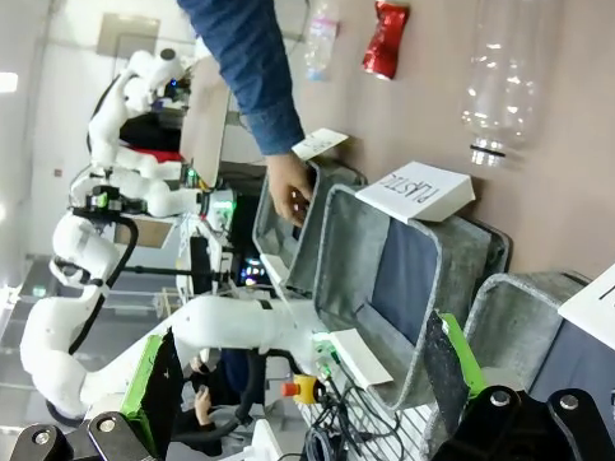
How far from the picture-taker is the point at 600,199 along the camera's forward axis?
0.38 metres

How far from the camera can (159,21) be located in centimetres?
536.7

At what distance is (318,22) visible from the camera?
1006mm

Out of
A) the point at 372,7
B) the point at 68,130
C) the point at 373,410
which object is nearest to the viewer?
the point at 372,7

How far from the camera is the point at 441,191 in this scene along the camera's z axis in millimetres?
516

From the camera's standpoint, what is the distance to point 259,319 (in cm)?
102.2

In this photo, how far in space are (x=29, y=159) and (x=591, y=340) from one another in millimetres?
5880

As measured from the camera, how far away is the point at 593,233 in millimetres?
386

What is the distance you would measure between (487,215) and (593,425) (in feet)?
1.54

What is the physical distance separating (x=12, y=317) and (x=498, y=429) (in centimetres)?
515.7

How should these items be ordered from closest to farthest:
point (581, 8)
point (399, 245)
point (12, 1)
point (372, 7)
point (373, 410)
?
point (581, 8)
point (399, 245)
point (372, 7)
point (373, 410)
point (12, 1)

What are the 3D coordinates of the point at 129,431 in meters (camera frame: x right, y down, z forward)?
(-0.039, 0.045, 0.091)

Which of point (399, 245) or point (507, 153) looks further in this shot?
point (399, 245)

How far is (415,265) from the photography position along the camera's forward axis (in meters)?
0.64

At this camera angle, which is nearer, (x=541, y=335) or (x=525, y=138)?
(x=541, y=335)

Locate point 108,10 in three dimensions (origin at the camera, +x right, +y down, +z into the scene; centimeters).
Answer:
(-249.7, -280.2, 506.6)

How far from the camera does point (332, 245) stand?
72.6 centimetres

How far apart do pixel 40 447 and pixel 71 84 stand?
19.777 ft

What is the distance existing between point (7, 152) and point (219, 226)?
10.860 feet

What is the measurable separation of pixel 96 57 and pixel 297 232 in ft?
17.46

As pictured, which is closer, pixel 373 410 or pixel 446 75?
pixel 446 75

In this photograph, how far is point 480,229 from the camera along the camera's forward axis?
0.50m

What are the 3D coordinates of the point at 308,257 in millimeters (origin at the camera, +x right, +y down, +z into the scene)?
(2, 47, 793)
